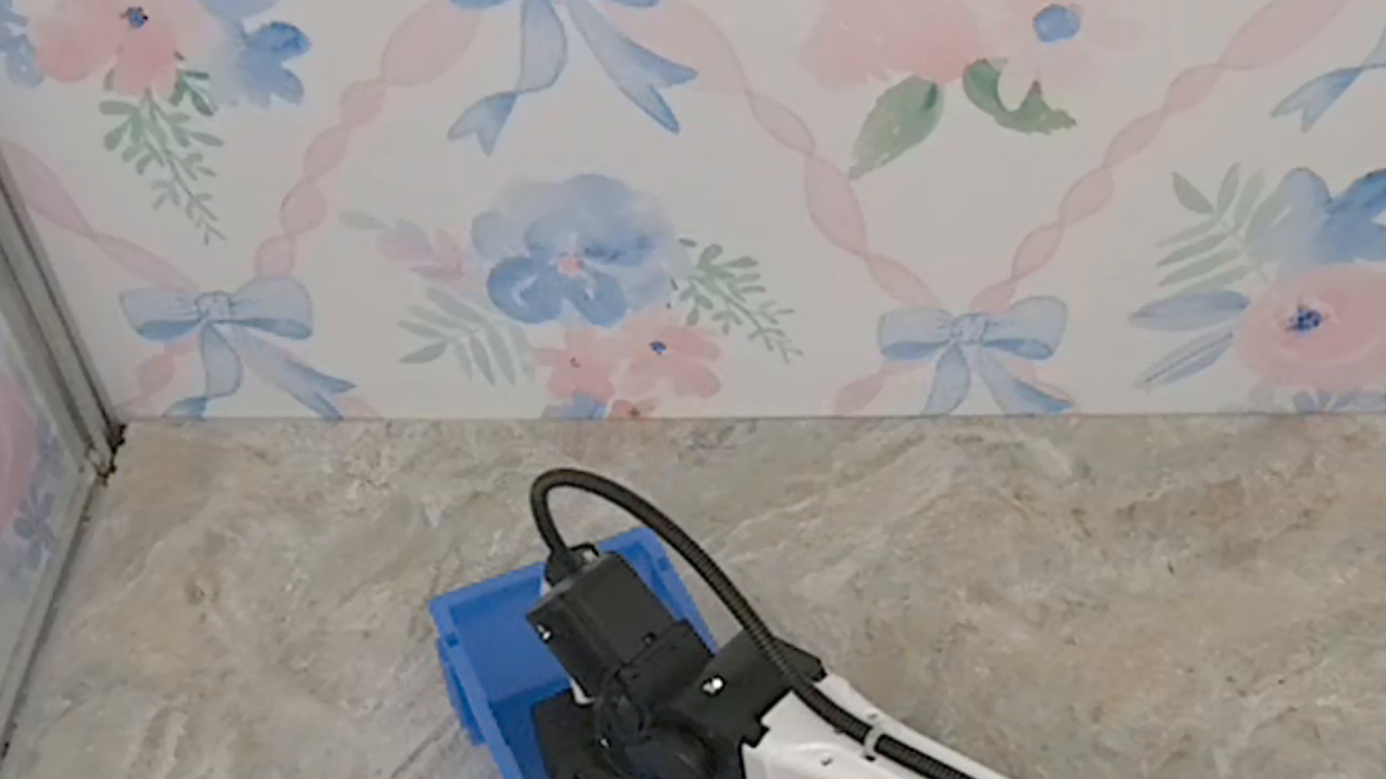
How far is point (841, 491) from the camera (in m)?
1.190
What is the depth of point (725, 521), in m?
1.170
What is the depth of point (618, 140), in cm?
106.7
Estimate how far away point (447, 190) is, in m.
1.088
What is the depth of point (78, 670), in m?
1.093
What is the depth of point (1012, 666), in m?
1.091
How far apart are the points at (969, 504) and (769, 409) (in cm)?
17.7
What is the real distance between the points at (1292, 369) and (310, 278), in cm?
74.5
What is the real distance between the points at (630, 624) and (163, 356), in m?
0.595
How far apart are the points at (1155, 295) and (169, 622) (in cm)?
75.5
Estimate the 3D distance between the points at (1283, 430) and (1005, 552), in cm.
26.4
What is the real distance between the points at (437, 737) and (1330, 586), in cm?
64.0
